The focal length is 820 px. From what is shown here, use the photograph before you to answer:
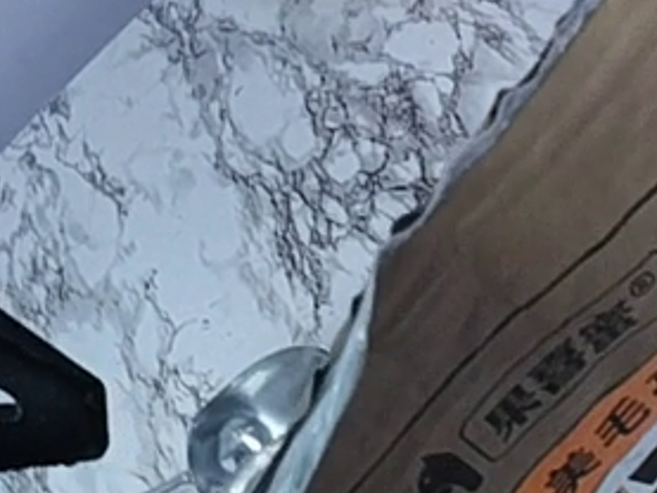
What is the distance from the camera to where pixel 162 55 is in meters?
0.645

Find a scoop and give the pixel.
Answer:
[245,434]

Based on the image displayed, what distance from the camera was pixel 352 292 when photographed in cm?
46.6

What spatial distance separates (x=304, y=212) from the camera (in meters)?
0.507

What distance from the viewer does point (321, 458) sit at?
0.095 meters

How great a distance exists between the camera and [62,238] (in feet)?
1.971

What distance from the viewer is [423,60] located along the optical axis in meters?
0.519

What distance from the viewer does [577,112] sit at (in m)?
0.099

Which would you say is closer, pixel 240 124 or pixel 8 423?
pixel 8 423

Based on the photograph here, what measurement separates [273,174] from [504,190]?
0.439 m

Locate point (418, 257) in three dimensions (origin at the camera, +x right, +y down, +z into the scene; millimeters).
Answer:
(11, 1, 96)

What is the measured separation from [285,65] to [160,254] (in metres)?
0.161

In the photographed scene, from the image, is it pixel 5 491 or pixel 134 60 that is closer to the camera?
pixel 5 491

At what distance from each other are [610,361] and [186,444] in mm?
370

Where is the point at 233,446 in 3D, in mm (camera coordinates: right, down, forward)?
(-48, 105, 418)

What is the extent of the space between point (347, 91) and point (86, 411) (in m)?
0.437

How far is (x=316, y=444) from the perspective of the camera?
0.308 ft

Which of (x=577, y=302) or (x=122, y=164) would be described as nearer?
(x=577, y=302)
